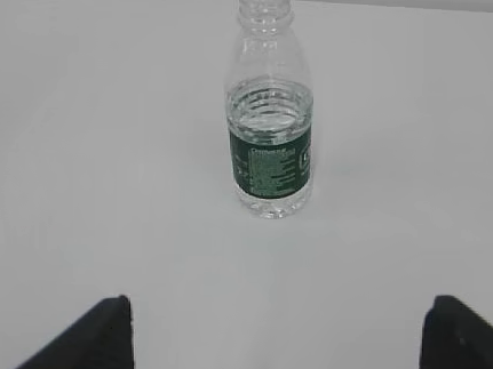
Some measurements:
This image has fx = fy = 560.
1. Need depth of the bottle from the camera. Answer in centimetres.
35.3 centimetres.
